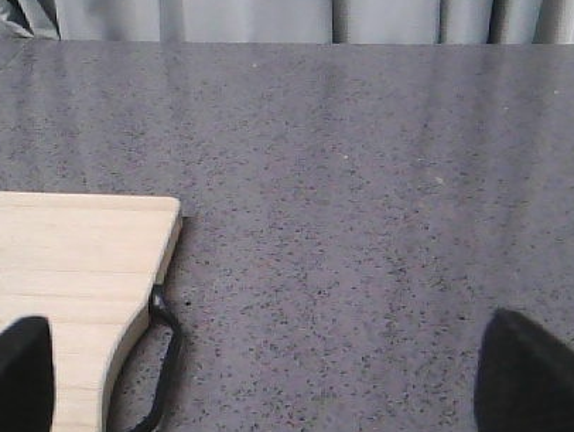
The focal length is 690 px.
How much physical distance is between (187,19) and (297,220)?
0.372 meters

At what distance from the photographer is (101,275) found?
379mm

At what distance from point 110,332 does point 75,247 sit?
0.255 ft

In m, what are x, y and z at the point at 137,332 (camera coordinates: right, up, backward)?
(-0.077, -0.059, -0.359)

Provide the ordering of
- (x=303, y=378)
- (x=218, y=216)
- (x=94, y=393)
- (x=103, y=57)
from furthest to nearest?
(x=103, y=57)
(x=218, y=216)
(x=303, y=378)
(x=94, y=393)

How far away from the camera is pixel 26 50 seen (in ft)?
2.314

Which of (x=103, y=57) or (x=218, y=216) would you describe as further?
(x=103, y=57)

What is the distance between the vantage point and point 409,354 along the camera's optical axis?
14.04 inches

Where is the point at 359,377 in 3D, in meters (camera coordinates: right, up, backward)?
(0.035, -0.078, -0.344)

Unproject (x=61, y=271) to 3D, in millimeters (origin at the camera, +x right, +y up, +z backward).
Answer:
(-124, -30, -383)

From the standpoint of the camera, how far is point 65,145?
53.9cm

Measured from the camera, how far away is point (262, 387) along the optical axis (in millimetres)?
339

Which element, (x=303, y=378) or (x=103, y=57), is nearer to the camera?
(x=303, y=378)

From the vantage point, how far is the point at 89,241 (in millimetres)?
405

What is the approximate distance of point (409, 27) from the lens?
0.709 m

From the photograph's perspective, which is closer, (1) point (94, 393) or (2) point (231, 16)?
(1) point (94, 393)

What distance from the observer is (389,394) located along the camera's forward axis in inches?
13.22

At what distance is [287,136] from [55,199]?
0.191 meters

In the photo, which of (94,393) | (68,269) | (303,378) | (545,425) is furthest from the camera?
(68,269)

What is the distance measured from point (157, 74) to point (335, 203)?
27.5cm

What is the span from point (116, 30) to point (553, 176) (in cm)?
48.0

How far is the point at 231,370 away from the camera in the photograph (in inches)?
13.71

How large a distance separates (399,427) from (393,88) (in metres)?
0.375
